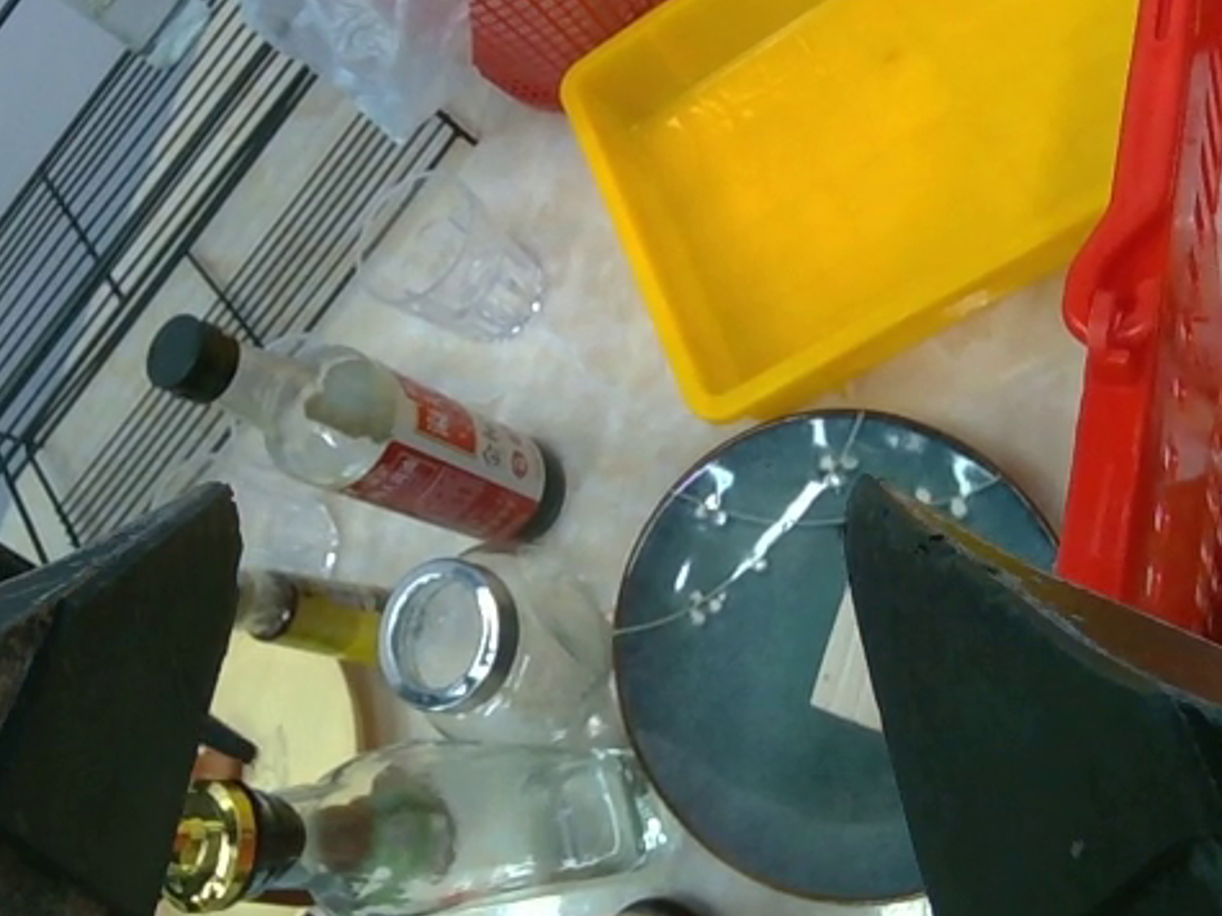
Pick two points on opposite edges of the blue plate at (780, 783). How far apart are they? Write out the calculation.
Real span ~ 21.2 cm
Edges: (720, 857), (899, 418)
Span in the image = sqrt((899 - 720)**2 + (857 - 418)**2) = 474 px
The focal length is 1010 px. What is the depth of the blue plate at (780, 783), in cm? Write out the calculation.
Depth = focal length * real span / span in the image = 1010 * 21.2 / 474 = 45.2 cm
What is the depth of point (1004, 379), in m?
0.472
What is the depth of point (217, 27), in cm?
65.8
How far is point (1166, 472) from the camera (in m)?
0.252
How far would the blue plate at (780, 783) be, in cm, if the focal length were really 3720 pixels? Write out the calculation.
Depth = focal length * real span / span in the image = 3720 * 21.2 / 474 = 166.4 cm
